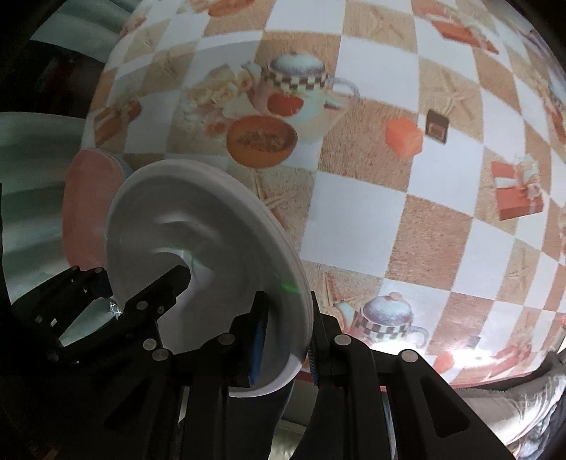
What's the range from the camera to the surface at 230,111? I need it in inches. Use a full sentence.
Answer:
Relative to the camera, the surface at 230,111 sits at a depth of 5.1 inches.
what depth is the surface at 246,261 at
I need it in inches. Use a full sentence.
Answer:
The surface at 246,261 sits 4.8 inches from the camera.
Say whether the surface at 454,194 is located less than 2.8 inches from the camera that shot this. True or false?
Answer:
false
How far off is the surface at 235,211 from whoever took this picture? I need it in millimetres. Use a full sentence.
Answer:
Along the camera's viewing axis, the surface at 235,211 is 79 millimetres out.
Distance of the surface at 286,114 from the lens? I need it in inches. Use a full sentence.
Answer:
The distance between the lens and the surface at 286,114 is 4.9 inches.
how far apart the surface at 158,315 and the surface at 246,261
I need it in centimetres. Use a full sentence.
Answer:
As the crow flies, the surface at 158,315 to the surface at 246,261 is 5.9 centimetres.
